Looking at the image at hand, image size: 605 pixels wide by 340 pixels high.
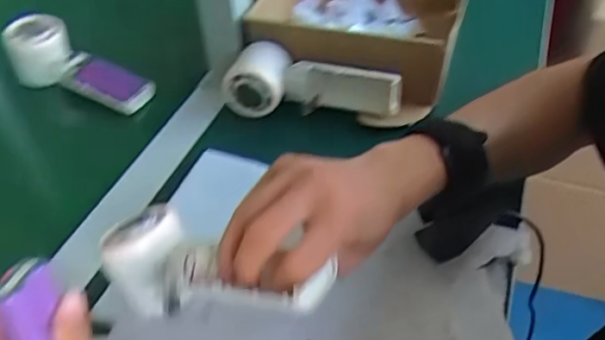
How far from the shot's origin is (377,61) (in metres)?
0.509

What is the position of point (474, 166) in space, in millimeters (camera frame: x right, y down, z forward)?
(119, -2, 379)

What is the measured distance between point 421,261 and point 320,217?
0.138 metres

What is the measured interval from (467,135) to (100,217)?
0.315 metres

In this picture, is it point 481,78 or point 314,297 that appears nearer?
point 314,297

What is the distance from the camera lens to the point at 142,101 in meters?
0.570

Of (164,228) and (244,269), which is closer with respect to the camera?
(244,269)

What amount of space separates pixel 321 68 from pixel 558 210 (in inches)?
10.73

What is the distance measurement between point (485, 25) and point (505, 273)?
12.43 inches

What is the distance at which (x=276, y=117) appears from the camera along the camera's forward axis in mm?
540

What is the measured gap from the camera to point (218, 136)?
1.728 ft

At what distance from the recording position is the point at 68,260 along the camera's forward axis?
1.478ft

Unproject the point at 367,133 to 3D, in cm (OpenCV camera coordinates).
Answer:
(6.2, -3.5, 51.9)

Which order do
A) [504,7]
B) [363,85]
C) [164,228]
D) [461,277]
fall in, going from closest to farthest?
[164,228], [461,277], [363,85], [504,7]

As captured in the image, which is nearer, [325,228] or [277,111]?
[325,228]

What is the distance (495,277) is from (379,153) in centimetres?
13.5

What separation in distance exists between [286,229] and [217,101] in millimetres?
274

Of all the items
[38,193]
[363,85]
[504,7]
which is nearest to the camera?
[363,85]

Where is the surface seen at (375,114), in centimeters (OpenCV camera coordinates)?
(7.0, -5.3, 52.5)

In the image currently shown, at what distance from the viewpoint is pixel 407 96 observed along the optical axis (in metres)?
0.529

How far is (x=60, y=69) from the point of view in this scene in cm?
59.3

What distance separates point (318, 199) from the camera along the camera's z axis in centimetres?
29.6

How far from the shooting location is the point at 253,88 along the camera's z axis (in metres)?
0.520
